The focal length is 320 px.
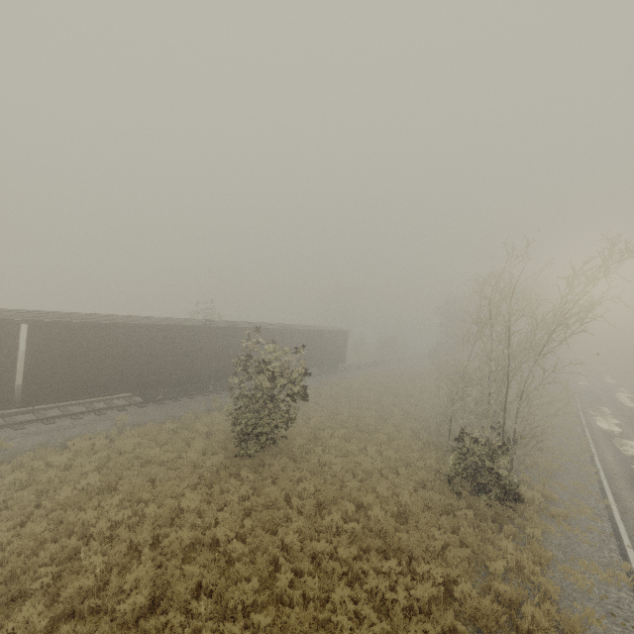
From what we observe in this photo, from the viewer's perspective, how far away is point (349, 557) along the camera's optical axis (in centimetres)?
878

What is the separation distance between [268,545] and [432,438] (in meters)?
12.3

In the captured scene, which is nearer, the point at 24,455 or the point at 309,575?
the point at 309,575

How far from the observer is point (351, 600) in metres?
7.22

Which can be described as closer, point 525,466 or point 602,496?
point 602,496

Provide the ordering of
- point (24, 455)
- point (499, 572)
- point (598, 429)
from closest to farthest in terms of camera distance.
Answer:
point (499, 572)
point (24, 455)
point (598, 429)

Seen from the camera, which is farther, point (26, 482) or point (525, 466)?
point (525, 466)

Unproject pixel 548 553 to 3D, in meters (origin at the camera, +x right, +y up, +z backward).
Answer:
(6.90, -7.05, -9.46)

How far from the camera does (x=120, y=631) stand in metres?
6.55

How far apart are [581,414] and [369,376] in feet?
64.4

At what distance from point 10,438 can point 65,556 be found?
8203 millimetres

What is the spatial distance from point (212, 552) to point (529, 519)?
420 inches

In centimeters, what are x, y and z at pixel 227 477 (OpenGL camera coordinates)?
(-349, -626, -1233)

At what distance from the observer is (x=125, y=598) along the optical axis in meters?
6.98

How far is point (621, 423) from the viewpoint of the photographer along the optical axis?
87.1 feet

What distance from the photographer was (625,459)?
18375 millimetres

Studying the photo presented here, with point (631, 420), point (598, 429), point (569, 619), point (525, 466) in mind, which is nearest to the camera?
point (569, 619)

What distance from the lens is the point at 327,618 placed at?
7148 mm

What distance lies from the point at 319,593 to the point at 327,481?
210 inches

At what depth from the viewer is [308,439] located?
16578mm

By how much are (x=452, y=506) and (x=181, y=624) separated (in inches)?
377
